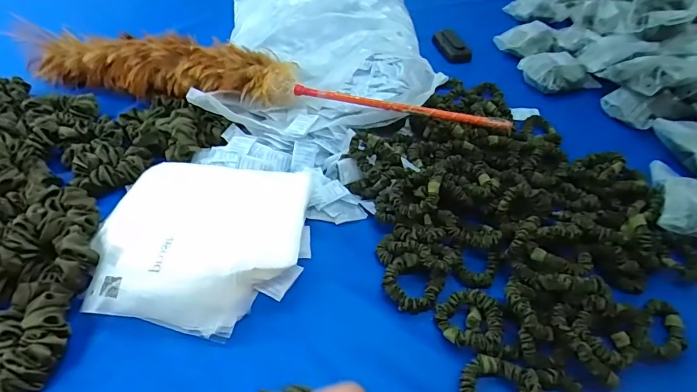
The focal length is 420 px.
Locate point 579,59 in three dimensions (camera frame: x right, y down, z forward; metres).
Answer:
(0.432, -0.256, 0.786)

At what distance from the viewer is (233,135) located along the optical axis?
596 millimetres

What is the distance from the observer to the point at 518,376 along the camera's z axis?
0.376 meters

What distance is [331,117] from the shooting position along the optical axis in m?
0.607

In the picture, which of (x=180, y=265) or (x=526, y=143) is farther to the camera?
(x=526, y=143)

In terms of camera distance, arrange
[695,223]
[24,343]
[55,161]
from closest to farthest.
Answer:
[24,343] < [695,223] < [55,161]

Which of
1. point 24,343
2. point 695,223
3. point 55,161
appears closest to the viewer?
point 24,343

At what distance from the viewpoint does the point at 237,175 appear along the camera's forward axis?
52.7 cm

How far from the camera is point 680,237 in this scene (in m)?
0.508

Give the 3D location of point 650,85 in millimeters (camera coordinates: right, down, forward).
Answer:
(461, -168, 640)

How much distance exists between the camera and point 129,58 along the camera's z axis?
26.32 inches

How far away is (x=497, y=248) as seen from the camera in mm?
482

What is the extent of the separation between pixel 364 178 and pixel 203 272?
0.776ft

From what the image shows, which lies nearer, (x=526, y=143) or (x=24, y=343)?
(x=24, y=343)

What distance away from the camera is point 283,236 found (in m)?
0.456

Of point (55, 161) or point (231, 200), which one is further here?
point (55, 161)

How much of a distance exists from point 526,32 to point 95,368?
882 millimetres

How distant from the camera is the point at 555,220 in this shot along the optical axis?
50.0 centimetres

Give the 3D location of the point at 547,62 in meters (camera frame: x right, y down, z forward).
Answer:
(0.355, -0.238, 0.748)

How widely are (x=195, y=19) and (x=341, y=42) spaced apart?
0.898 meters

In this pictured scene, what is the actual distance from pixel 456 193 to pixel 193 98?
387 mm

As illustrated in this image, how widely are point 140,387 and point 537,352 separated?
0.369 m

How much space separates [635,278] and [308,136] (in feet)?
1.415
